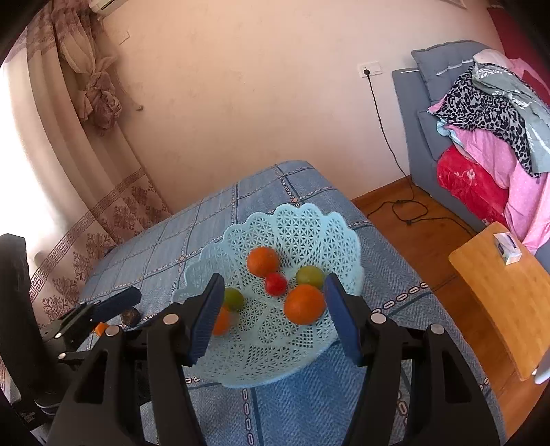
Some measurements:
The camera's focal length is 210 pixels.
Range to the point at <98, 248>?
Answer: 66 cm.
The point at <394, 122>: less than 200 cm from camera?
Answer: Yes.
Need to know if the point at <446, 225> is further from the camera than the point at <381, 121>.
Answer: No.
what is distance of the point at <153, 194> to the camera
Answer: 117 cm.
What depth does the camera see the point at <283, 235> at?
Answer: 28 cm.
